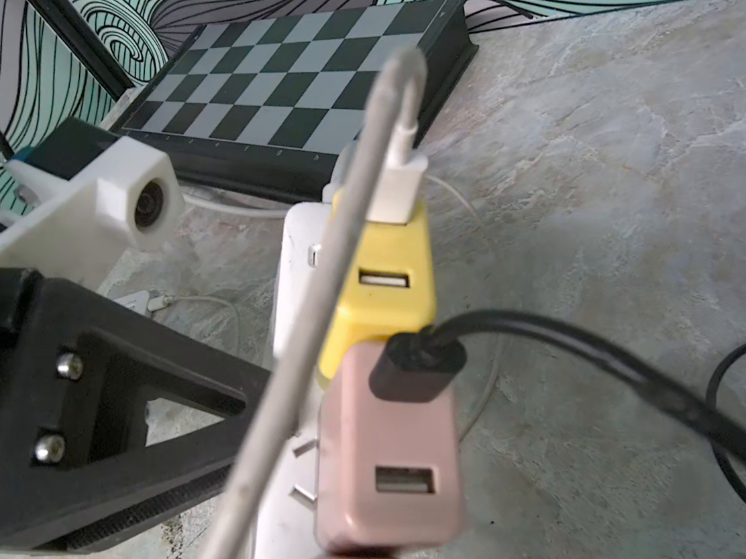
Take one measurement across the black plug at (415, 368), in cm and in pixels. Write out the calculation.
Real span ≈ 1.4 cm
Endpoints: (383, 351), (447, 385)
Span in the image = √((447 − 383)² + (385 − 351)²) = 72 px
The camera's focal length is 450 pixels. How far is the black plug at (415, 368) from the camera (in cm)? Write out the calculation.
Depth = focal length × real span ÷ span in the image = 450 × 1.4 ÷ 72 = 8.8 cm
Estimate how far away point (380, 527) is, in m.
0.08
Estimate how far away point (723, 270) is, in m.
0.21
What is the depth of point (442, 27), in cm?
33.8
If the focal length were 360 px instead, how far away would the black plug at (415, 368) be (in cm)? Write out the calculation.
Depth = focal length × real span ÷ span in the image = 360 × 1.4 ÷ 72 = 7.0 cm
